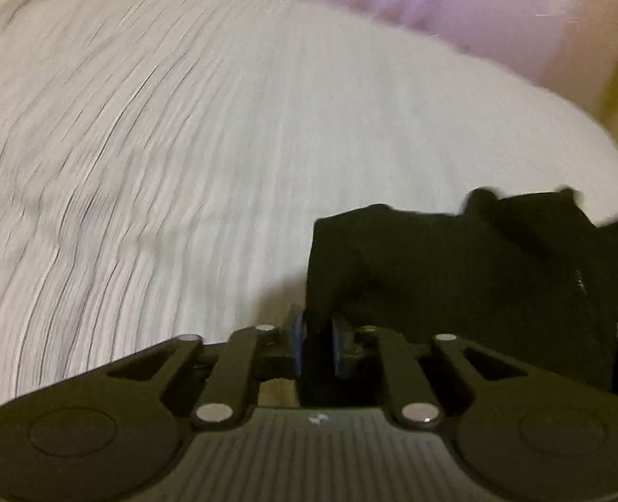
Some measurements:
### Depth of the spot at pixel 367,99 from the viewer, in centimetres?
46.4 centimetres

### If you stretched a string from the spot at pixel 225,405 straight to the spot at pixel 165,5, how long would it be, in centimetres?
72.0 centimetres

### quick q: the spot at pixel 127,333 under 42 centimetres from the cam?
yes

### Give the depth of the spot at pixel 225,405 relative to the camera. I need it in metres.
0.063 metres

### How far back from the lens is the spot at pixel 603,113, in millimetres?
1346 millimetres

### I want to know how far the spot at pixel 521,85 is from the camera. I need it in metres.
0.796 metres

